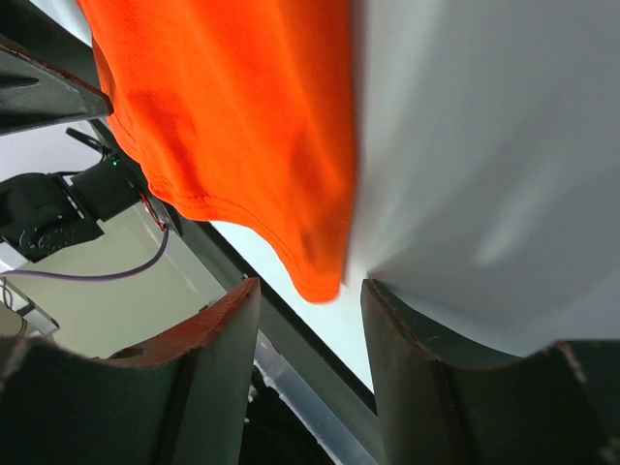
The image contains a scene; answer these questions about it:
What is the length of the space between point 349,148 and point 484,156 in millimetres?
43

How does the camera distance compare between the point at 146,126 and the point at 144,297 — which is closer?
the point at 146,126

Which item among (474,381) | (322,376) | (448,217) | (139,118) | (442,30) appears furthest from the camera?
(322,376)

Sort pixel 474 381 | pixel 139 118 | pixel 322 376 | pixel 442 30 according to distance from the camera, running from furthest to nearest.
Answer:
pixel 322 376
pixel 139 118
pixel 442 30
pixel 474 381

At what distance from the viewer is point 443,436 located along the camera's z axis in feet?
0.196

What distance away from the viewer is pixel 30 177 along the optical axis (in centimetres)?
40.0

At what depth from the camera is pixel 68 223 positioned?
39.9cm

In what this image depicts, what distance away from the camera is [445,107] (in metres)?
0.080

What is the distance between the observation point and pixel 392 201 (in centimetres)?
11.3

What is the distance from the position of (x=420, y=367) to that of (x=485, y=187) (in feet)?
0.144

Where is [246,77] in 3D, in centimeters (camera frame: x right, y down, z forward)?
(-2.1, -4.6, 11.2)

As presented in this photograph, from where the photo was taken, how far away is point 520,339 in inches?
4.17

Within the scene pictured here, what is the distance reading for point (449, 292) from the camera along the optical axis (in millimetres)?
119

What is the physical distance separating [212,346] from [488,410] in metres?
0.061

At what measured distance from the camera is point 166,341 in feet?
0.284

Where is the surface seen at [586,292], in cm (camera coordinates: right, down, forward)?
(6.1, 1.5, 7.9)

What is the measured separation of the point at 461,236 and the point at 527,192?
26 mm

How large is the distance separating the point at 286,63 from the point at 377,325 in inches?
3.38

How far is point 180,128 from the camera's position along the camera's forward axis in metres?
0.172

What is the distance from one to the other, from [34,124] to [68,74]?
4.1cm

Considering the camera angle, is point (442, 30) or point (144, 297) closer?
point (442, 30)

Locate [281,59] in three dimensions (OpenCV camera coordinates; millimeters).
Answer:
(-9, -46, 100)

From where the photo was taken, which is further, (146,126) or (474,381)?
(146,126)
